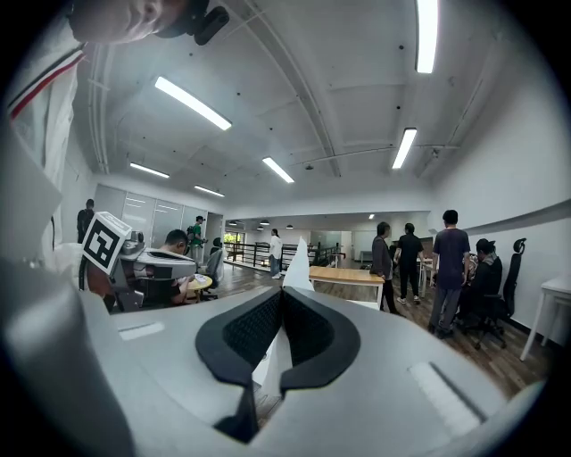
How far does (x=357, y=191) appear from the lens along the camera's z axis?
3.360m

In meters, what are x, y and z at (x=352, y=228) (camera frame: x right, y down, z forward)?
(2.519, 0.170, 4.881)

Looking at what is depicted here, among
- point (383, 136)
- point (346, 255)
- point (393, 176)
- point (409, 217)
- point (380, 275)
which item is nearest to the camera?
point (380, 275)

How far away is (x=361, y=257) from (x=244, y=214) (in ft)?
15.787

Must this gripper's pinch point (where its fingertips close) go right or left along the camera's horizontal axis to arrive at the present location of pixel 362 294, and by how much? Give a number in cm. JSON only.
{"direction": "right", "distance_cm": 160.1}

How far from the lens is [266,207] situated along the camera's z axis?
15.284 ft

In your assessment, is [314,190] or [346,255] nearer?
[314,190]

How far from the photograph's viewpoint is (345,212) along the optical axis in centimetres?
345.3

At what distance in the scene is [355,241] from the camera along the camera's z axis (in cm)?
486.7

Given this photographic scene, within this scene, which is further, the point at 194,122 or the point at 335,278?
the point at 194,122

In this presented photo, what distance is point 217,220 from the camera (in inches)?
203.65

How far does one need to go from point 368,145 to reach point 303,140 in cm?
138.1

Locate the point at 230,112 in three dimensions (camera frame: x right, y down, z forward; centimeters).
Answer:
(-101.2, -198.6, 187.2)

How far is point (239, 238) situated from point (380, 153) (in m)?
5.501

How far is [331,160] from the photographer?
2.970 m

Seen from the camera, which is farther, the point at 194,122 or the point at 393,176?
the point at 393,176

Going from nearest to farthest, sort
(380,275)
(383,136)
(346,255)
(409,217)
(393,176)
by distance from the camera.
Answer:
(380,275) → (383,136) → (393,176) → (409,217) → (346,255)

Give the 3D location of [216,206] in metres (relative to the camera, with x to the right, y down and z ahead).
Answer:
(-2.924, -0.699, 5.115)

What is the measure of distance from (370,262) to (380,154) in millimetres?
3887

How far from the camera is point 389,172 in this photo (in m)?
2.961

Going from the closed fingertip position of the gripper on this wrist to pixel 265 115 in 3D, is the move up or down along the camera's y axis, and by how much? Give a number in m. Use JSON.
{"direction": "up", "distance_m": 1.971}

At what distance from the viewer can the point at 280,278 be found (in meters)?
3.852

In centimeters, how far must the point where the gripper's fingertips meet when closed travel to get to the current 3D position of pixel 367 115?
273.1

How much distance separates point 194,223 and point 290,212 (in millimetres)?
3530

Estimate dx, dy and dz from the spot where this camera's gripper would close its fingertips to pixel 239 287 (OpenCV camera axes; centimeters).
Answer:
(-109.6, 142.4, 271.0)

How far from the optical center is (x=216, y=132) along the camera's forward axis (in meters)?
2.363

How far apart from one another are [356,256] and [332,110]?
4771 mm
